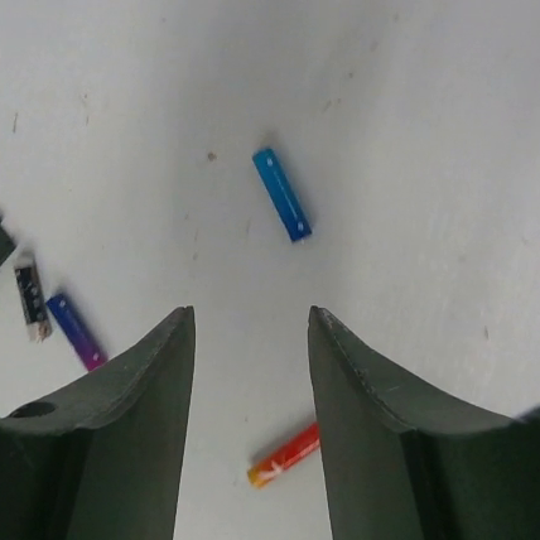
Which of the purple battery at (67, 317) or the blue battery at (292, 215) sits with a smaller gap to the image's lower border?

the purple battery

If the blue battery at (292, 215) were nudged slightly to the left from the camera's view, would the blue battery at (292, 215) and the purple battery at (67, 317) end up further apart or closer together?

closer together

Taking error as where the robot ended minus where it should be, in image x increasing rightward: if it should be at the purple battery at (67, 317) but ended at the blue battery at (292, 215), is the error negative or positive?

positive

